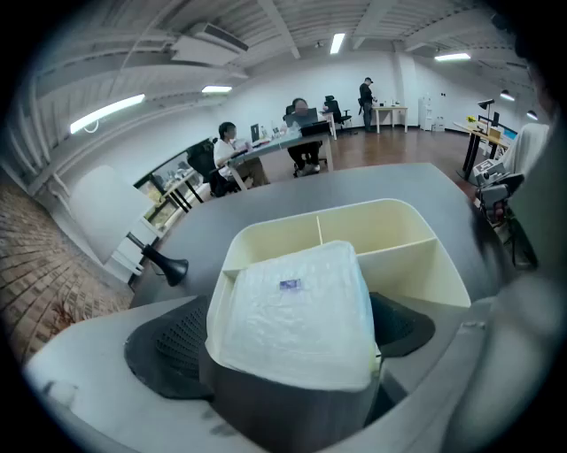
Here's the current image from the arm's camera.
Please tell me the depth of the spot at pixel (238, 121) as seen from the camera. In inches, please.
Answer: 135.0 in.
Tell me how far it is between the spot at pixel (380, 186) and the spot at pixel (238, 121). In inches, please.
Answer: 187.6 in.
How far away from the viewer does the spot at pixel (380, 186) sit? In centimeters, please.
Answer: 35.3 cm.
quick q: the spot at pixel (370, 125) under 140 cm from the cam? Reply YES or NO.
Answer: NO.
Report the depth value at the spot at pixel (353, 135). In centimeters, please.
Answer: 291.1 cm.
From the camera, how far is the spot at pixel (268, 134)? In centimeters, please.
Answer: 156.4 cm.
